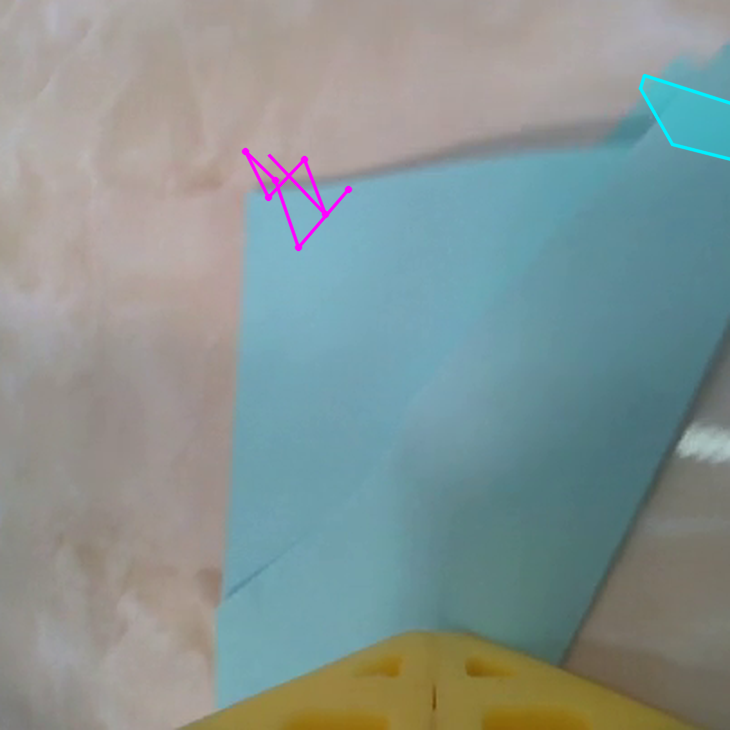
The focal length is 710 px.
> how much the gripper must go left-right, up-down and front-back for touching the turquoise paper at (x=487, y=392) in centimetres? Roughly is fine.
1 cm right, then 3 cm up, then 1 cm forward
